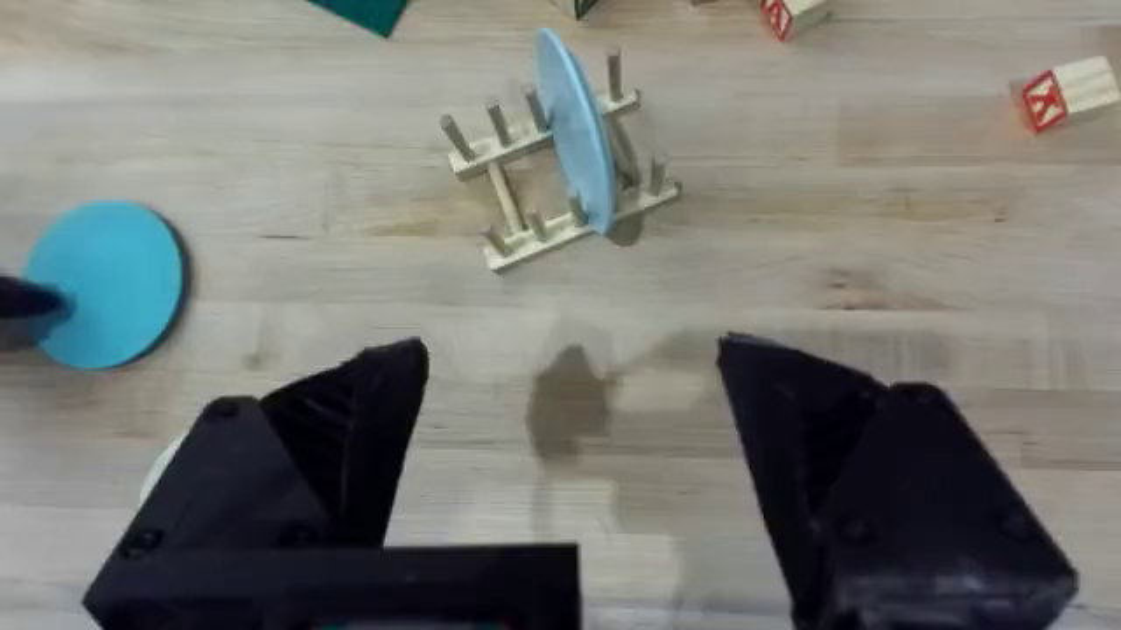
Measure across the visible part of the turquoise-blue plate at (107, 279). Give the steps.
Real size ≈ 11.7 cm
Edge pixels: (77, 369), (128, 201)
Size in the image = sqrt((128 - 77)^2 + (369 - 201)^2) = 176 px
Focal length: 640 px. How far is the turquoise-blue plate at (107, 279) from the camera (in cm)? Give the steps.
Depth = focal length * real size / size in the image = 640 * 11.7 / 176 = 42.5 cm
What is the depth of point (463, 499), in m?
0.396
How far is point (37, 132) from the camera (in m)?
0.460
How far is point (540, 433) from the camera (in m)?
0.398
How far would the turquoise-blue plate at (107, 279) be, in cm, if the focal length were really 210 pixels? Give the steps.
Depth = focal length * real size / size in the image = 210 * 11.7 / 176 = 14.0 cm
